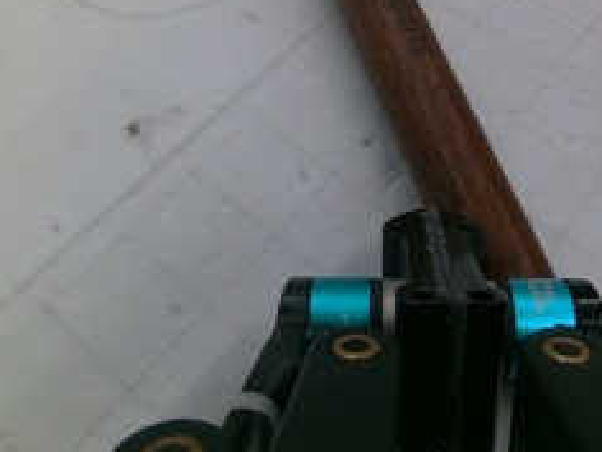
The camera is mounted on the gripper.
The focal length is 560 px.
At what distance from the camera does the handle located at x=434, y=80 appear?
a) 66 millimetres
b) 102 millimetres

b) 102 millimetres

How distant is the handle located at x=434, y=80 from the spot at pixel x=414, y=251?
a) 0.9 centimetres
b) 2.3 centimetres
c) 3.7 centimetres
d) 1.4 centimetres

c) 3.7 centimetres

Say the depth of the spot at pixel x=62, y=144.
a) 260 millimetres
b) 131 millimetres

b) 131 millimetres

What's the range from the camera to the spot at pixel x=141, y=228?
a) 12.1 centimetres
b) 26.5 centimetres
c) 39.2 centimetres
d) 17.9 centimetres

a) 12.1 centimetres

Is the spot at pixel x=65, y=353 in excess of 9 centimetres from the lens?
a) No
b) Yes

b) Yes

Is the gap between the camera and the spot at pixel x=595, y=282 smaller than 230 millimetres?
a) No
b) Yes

b) Yes

